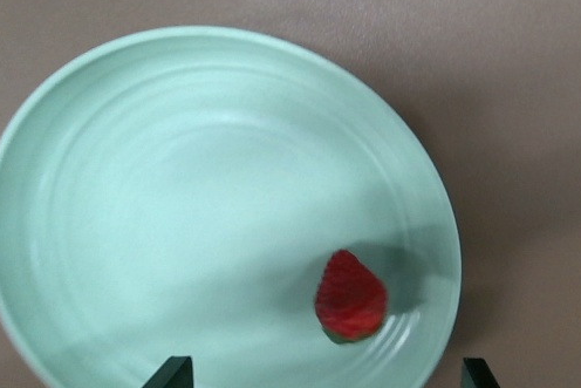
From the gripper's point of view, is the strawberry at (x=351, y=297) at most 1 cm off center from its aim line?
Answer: No
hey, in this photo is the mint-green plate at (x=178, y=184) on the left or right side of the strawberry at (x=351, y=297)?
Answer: Left
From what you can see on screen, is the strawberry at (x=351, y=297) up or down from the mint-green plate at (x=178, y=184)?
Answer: Down
